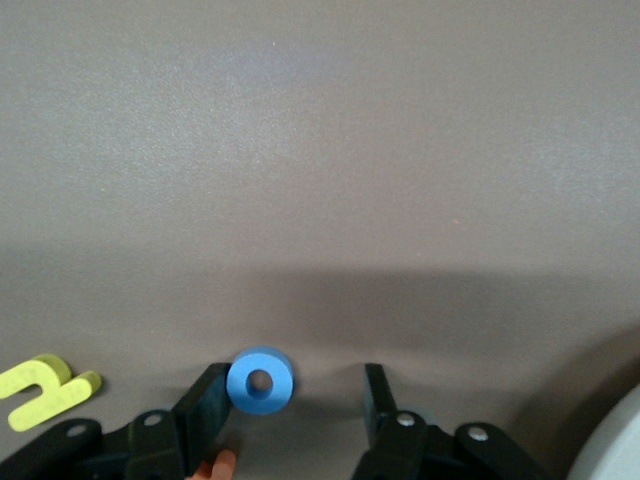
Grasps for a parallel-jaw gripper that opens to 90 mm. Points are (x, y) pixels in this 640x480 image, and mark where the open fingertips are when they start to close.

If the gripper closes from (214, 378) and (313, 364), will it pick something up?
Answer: Yes

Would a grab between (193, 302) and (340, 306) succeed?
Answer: No

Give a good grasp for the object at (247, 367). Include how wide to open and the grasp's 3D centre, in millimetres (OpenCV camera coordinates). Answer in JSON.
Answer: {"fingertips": [[205, 358], [319, 394]], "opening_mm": 47, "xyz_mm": [-23, 53, 151]}

